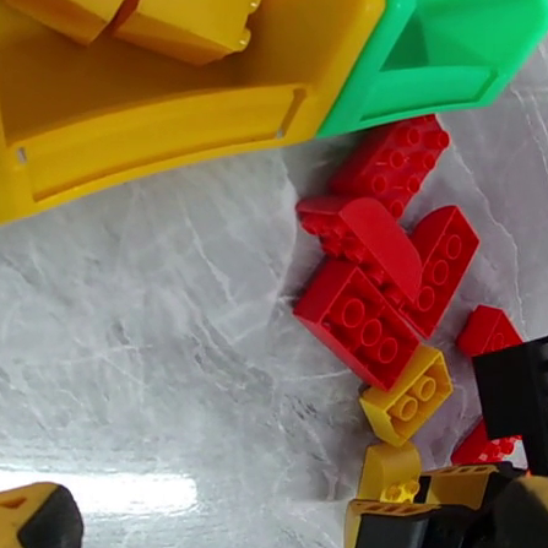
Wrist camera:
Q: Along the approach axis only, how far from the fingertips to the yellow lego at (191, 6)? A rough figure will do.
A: 114 millimetres
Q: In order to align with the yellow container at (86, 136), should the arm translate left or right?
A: Left
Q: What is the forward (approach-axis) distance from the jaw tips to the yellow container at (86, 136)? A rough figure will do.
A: 74 millimetres
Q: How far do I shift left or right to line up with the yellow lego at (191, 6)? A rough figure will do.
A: 34 millimetres left
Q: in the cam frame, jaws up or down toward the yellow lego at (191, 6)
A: Up
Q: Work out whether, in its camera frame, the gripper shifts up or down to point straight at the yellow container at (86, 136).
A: Up
